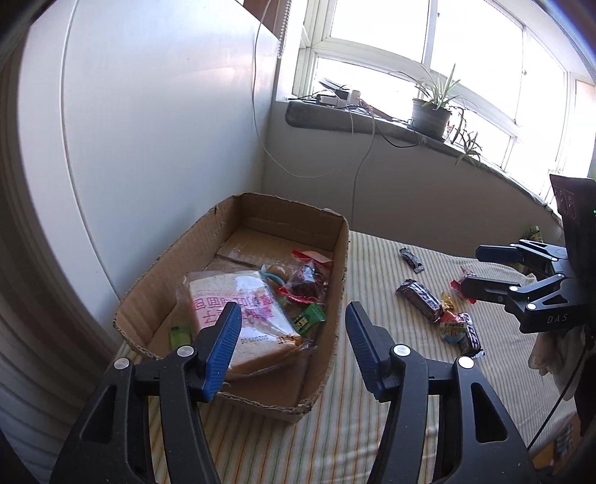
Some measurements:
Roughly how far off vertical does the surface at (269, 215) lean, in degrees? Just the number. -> 3
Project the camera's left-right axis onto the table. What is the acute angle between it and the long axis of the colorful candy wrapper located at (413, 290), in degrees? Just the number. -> 53
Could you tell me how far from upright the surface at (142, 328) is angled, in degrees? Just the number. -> 6
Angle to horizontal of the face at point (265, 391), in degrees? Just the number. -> 3
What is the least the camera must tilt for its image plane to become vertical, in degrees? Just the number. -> 36
